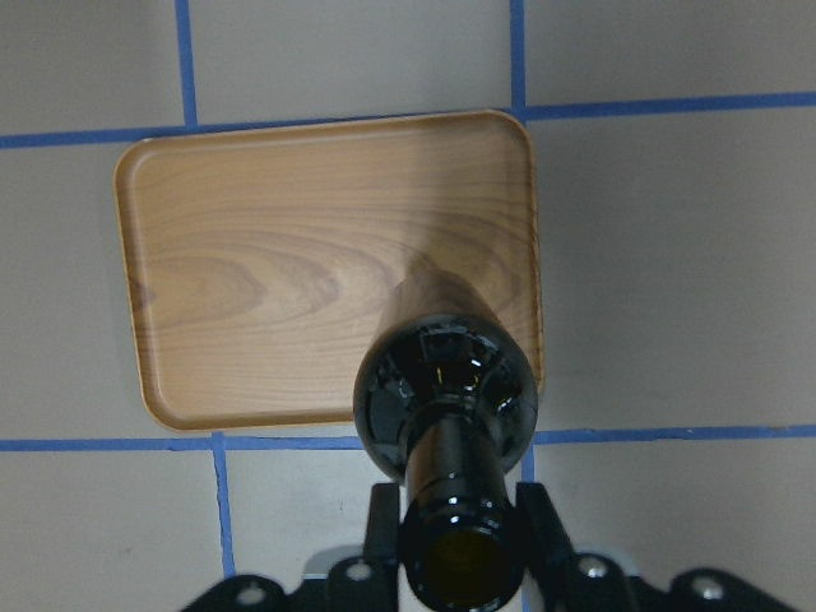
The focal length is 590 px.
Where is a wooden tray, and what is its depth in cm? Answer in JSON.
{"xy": [270, 241], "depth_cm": 44.5}
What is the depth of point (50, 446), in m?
0.480
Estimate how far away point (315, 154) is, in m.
0.435
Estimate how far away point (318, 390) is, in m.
0.459
